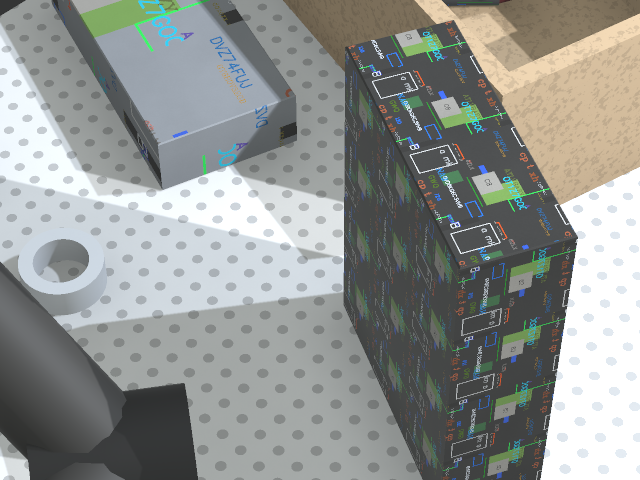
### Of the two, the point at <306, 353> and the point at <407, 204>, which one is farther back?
The point at <306, 353> is further away.

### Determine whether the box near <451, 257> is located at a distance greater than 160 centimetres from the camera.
no

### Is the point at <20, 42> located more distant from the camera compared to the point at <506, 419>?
yes

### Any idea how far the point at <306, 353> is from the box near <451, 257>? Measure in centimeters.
I get 23.4 centimetres.

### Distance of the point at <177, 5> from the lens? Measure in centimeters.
About 117.1 centimetres.

